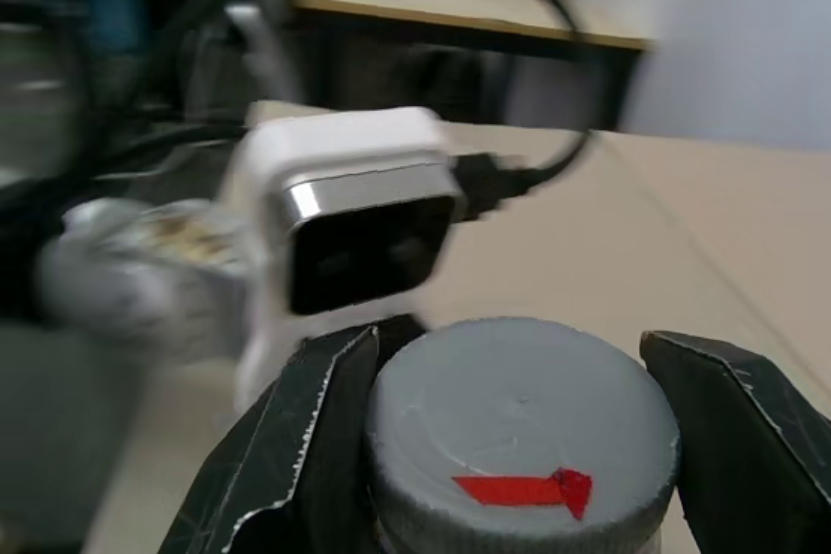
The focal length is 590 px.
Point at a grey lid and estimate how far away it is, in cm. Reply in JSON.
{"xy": [491, 397], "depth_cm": 8.7}
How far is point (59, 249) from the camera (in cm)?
20.6
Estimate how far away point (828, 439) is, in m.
0.07
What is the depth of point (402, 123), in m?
0.13
